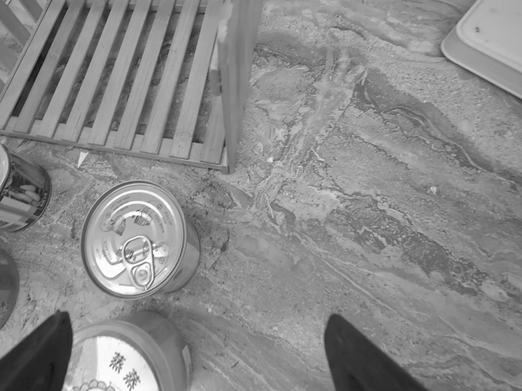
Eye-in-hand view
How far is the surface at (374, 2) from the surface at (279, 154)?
21.5 centimetres
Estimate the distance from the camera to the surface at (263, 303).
24.8 centimetres
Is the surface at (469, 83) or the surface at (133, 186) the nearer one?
the surface at (133, 186)
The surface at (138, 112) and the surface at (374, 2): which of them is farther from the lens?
the surface at (374, 2)
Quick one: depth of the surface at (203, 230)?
25.8 centimetres
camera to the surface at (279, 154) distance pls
28.4 centimetres
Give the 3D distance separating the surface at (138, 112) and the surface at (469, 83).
33.5 centimetres
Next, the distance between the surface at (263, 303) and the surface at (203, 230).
7.9 centimetres
